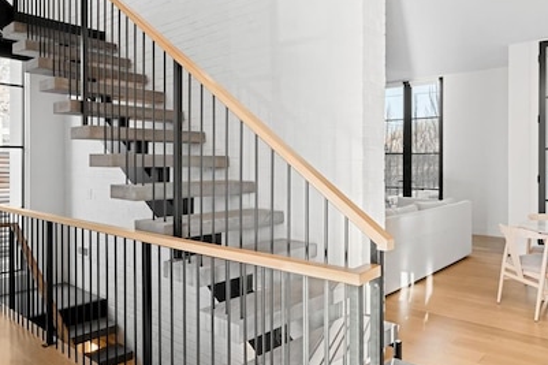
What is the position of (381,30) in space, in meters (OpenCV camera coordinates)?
(0.82, -1.15, 3.41)

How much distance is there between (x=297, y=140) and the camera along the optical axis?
3.70 m

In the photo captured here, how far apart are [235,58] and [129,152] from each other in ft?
4.56

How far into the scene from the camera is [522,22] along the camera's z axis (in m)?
5.56

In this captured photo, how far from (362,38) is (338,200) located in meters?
1.68

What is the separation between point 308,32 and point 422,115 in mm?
5764

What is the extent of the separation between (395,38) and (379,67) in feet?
11.1

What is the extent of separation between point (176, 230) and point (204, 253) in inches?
25.6

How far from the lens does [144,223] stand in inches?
116

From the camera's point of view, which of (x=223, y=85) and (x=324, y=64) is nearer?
(x=324, y=64)

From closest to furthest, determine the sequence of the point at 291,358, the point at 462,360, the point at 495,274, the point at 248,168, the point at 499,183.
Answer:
the point at 291,358 → the point at 462,360 → the point at 248,168 → the point at 495,274 → the point at 499,183

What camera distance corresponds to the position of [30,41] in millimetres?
3734

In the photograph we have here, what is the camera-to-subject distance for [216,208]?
378 centimetres

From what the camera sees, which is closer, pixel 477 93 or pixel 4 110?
pixel 4 110

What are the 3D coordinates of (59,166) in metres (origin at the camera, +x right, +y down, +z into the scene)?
(-3.03, -0.24, 6.54)

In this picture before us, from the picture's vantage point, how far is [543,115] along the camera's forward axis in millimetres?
6249

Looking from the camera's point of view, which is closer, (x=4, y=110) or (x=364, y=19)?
(x=364, y=19)

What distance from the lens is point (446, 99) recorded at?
8330 mm

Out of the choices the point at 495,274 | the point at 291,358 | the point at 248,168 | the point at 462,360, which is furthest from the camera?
the point at 495,274

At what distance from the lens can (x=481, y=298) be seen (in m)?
4.50

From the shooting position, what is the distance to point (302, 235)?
3.80m

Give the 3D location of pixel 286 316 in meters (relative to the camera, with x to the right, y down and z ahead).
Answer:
(0.05, 0.53, 1.86)

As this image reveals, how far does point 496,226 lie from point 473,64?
2786 mm
